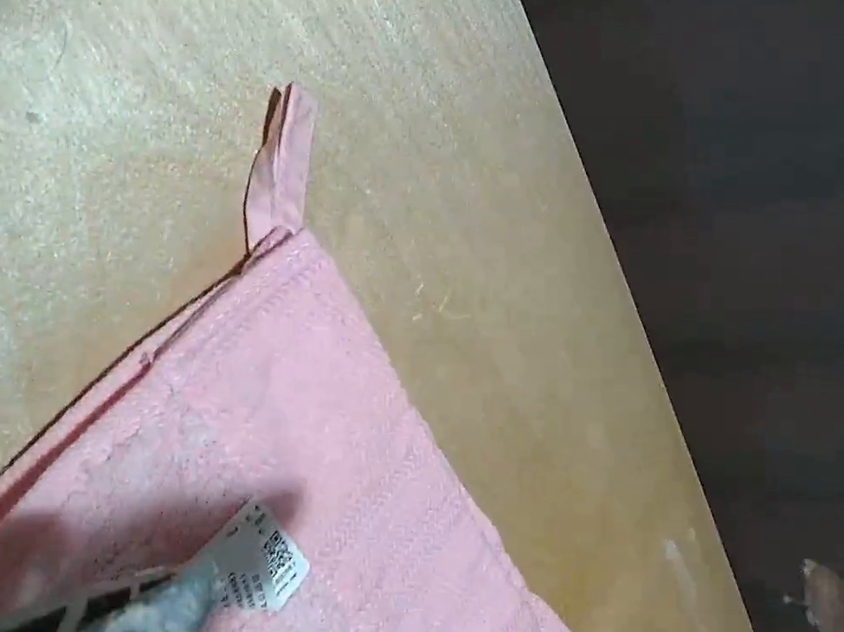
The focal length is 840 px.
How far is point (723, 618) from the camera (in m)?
0.452
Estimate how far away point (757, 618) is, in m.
1.273
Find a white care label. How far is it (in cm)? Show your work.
Location: (255, 562)
Edges: (219, 604), (284, 533)
Apparent size = √((284 - 219)² + (604 - 533)²) = 96 px
True size ≈ 2.4 cm
Depth = focal length × true size / apparent size = 840 × 2.4 / 96 = 21.0 cm
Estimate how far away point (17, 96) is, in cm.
17.6
